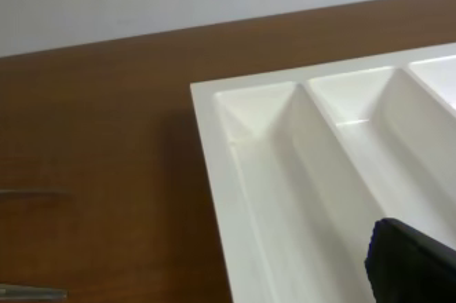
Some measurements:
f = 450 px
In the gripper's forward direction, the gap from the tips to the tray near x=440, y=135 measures 20.9 centimeters.
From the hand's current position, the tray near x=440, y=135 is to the right.
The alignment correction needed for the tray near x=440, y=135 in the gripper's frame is 20.5 centimeters to the right and 10.4 centimeters down.
